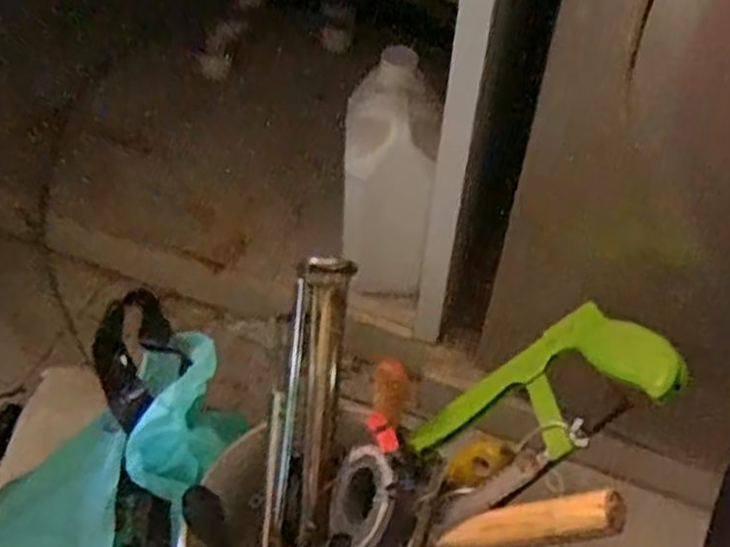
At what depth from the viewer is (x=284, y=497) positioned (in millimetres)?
641

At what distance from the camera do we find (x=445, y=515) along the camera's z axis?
0.602 m

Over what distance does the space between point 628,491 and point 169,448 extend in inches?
18.18

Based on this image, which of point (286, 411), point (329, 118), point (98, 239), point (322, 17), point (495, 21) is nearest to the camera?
point (495, 21)

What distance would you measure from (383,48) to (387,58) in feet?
0.034

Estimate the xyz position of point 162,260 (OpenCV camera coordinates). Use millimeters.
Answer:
(-233, -15, 914)

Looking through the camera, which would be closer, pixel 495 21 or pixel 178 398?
pixel 495 21

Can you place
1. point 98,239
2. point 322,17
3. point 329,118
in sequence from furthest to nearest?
point 98,239 > point 329,118 > point 322,17

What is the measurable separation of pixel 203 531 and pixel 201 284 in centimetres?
38.1

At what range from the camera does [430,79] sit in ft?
2.411

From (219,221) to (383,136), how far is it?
0.848 feet

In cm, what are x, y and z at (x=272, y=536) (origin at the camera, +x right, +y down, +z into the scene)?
(-7.4, 21.0, 62.9)

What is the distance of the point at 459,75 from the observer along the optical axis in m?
0.609

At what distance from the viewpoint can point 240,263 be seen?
2.988 feet

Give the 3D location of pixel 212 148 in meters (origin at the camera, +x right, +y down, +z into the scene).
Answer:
(-0.165, -0.135, 0.856)

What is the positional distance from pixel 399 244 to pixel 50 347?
1.297ft

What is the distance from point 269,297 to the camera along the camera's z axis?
926 mm

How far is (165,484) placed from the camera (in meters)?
0.607

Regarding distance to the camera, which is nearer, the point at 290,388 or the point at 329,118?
the point at 290,388

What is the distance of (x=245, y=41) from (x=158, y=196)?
0.690 ft

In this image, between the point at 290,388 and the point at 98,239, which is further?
the point at 98,239

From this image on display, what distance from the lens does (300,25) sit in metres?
0.746

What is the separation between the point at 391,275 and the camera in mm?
826
